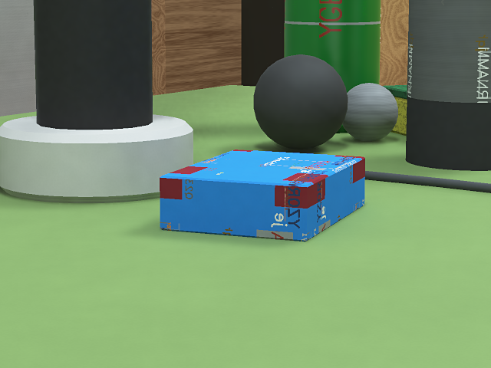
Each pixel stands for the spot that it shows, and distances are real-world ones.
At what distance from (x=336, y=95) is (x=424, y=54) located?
3.04 inches

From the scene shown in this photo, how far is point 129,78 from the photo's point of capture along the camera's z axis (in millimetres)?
663

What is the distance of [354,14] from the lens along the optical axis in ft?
2.96

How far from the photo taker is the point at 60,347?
402mm

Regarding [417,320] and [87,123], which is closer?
[417,320]

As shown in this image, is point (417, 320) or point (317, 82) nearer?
point (417, 320)

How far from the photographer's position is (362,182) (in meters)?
0.63

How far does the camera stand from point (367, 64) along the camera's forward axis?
915 mm

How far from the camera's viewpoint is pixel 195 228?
1.885 feet

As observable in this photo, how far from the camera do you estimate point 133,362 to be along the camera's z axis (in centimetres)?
38.8

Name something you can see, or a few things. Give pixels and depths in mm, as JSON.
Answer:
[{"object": "ball", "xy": [370, 112], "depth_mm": 855}]

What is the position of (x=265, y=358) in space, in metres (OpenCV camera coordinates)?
(0.006, 0.053, 0.392)

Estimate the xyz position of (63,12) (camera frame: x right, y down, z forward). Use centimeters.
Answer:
(-9.3, -8.7, 65.2)

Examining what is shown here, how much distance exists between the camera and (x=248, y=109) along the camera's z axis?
107.4 cm

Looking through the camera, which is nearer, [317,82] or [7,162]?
[7,162]

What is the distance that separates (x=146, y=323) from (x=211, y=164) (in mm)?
189

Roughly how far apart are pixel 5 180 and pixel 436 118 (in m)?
0.26

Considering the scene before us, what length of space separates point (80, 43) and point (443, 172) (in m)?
0.23
